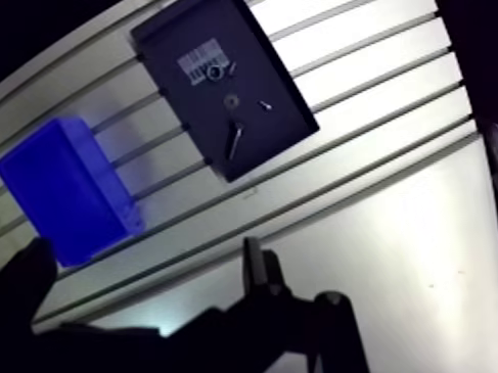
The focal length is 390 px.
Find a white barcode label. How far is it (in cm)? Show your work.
Pixel: (208, 55)
Edge pixels: (185, 73), (222, 50)
Apparent size = sqrt((222 - 185)**2 + (73 - 50)**2) = 44 px
Physical size ~ 5.0 cm
Depth = focal length * physical size / apparent size = 390 * 5.0 / 44 = 44.3 cm
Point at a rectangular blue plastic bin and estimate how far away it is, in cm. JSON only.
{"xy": [57, 173], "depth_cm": 47.8}
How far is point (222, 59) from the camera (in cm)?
43.0
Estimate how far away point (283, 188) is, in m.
0.490
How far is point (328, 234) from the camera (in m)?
0.503
